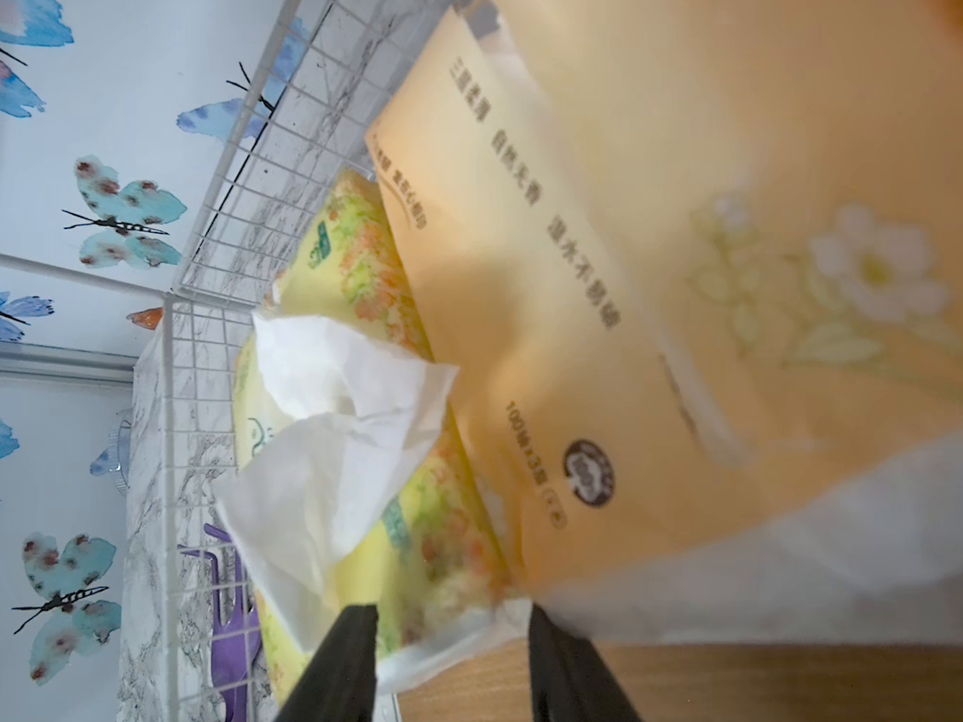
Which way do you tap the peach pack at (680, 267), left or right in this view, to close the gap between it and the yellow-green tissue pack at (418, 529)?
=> left
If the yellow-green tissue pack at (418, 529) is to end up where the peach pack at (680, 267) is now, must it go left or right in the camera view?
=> right
